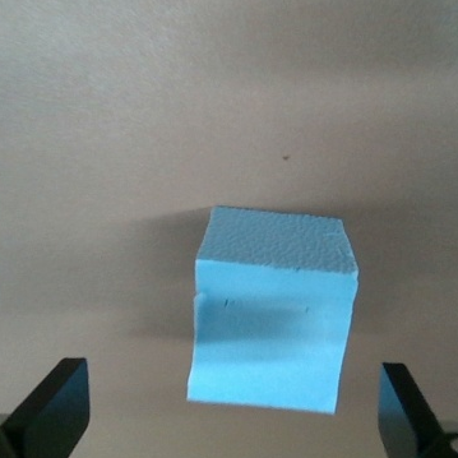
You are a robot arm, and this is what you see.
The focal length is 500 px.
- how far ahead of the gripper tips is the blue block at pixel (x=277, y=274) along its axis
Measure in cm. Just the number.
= 1.0
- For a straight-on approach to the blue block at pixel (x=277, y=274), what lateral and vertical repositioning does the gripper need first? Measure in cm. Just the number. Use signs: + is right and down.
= [1.4, -3.7]
